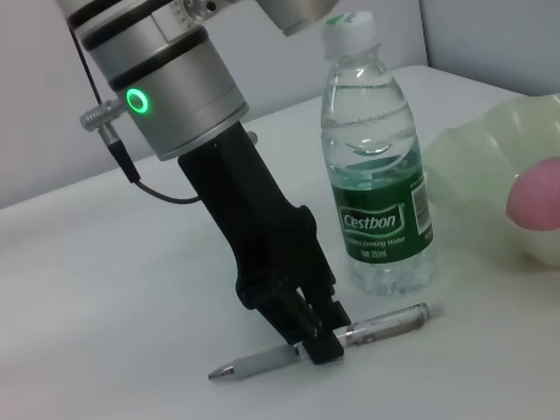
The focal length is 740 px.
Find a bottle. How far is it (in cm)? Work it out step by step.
Pixel: (370, 136)
Edge pixels: (341, 14), (404, 292)
Span in the image = √((404 − 341)² + (292 − 14)²) = 285 px
Actual span ≈ 18.2 cm
Depth = focal length × actual span ÷ span in the image = 740 × 18.2 ÷ 285 = 47.3 cm
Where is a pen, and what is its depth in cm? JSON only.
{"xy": [410, 319], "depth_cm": 46.1}
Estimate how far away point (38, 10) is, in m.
0.765
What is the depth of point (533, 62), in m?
0.758
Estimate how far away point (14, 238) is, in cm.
72.4
